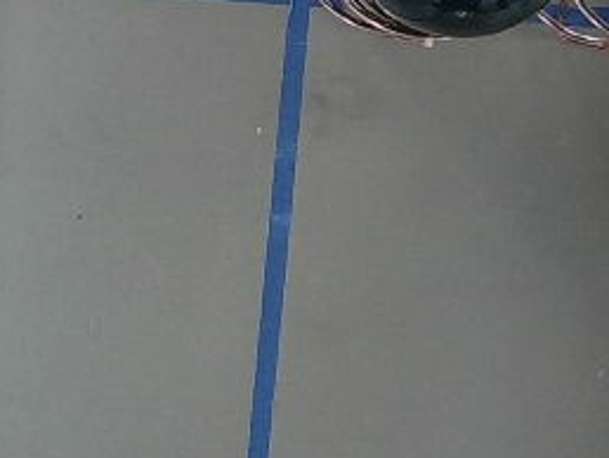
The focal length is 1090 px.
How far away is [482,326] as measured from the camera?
53.4 cm

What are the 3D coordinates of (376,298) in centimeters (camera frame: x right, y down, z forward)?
(3.3, 3.2, 52.6)

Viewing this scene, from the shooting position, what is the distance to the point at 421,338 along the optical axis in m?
0.532

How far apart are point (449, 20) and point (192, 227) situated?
208 mm

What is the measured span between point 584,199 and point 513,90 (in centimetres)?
6.2

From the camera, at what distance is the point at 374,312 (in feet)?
1.730

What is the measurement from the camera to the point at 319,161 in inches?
20.04

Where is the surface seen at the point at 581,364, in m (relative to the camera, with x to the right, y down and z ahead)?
(0.131, 0.063, 0.543)

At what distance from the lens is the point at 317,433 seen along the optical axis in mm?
537

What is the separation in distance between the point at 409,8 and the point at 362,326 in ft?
0.732

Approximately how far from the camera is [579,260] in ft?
1.745

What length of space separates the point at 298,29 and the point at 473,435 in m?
0.212

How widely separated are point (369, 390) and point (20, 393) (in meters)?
0.165

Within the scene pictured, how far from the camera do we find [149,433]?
52.9cm

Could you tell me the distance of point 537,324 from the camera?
53.7 centimetres

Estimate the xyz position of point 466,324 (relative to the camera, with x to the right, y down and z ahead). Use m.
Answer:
(0.076, 0.044, 0.533)

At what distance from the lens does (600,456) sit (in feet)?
1.818
